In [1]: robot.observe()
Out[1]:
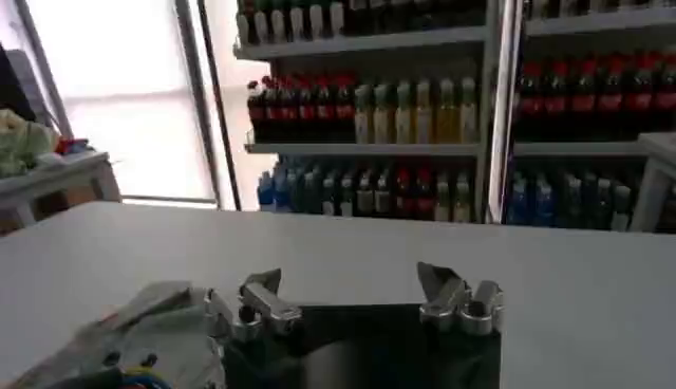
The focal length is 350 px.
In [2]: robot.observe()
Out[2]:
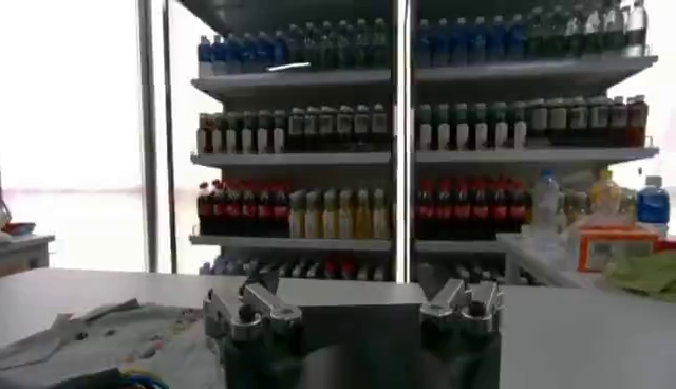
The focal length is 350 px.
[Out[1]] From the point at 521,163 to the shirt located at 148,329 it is 1.37 meters.
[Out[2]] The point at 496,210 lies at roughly 1.37 meters from the camera.
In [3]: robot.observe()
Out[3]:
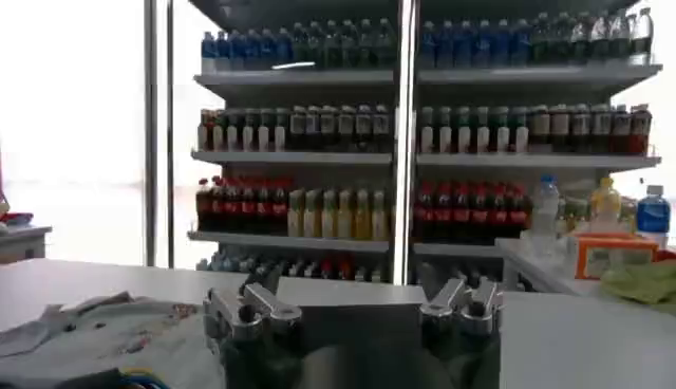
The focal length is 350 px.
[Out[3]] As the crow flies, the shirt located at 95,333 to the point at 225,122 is 1.29 meters.
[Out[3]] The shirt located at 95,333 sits 0.40 meters from the camera.
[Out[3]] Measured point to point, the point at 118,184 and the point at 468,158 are 2.24 meters apart.
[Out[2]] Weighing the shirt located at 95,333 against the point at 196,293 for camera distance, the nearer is the shirt located at 95,333.
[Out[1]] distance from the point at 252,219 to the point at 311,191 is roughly 0.84 meters
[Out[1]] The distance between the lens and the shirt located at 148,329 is 0.29 meters.
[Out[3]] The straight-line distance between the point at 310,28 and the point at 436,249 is 1.08 meters.
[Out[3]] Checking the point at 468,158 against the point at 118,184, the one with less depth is the point at 468,158.
